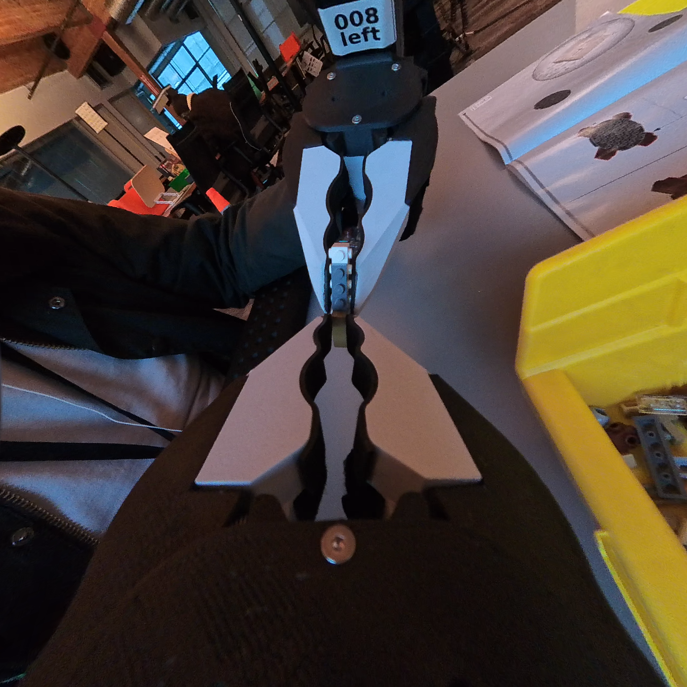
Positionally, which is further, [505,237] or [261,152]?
[261,152]

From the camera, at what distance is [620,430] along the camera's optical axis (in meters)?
0.128

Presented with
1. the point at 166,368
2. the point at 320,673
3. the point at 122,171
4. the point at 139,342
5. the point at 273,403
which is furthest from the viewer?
the point at 122,171

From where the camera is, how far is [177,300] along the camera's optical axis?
1.231 ft

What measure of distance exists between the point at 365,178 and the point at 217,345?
12.52 inches

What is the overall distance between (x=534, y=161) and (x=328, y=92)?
20.4 cm

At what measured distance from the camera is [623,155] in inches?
8.58

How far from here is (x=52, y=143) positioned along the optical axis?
433.5cm

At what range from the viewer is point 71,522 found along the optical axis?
24.9 centimetres

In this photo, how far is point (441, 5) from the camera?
2942mm

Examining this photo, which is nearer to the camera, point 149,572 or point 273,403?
point 149,572

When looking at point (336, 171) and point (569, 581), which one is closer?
point (569, 581)

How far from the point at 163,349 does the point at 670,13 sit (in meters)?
0.615

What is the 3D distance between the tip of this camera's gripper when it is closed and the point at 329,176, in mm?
84

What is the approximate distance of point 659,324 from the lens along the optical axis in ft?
0.349

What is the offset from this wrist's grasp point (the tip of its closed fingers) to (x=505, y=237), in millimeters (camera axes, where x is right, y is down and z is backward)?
(138, -76, -89)

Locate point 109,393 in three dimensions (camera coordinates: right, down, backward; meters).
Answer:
(-0.245, 0.052, -0.302)

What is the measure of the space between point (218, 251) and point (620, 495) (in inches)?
16.94

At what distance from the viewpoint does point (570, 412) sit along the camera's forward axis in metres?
0.111

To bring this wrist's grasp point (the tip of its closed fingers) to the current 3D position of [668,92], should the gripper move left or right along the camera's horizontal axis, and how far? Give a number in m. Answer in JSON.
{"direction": "right", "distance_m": 0.254}

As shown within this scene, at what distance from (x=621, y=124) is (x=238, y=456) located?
360 mm

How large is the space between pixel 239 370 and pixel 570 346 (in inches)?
11.58

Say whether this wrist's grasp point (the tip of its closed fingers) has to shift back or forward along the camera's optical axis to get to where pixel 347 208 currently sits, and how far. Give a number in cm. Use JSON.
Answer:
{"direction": "forward", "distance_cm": 4.9}

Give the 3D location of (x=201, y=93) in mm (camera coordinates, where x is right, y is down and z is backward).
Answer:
(-1183, -2075, -2397)

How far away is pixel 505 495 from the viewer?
6.1cm

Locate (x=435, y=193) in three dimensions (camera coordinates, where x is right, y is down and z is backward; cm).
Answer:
(10.7, -17.4, -33.5)

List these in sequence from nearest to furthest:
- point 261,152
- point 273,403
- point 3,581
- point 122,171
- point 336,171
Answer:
1. point 273,403
2. point 336,171
3. point 3,581
4. point 261,152
5. point 122,171
